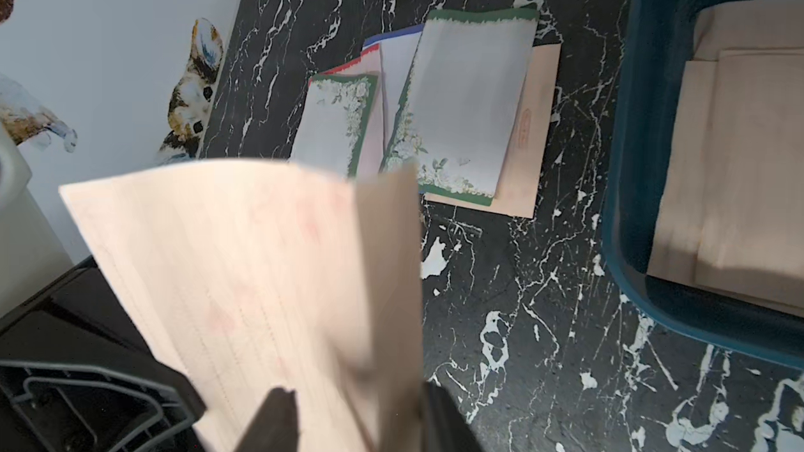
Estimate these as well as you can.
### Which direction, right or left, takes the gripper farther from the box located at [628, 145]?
left

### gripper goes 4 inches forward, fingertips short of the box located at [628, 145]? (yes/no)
yes

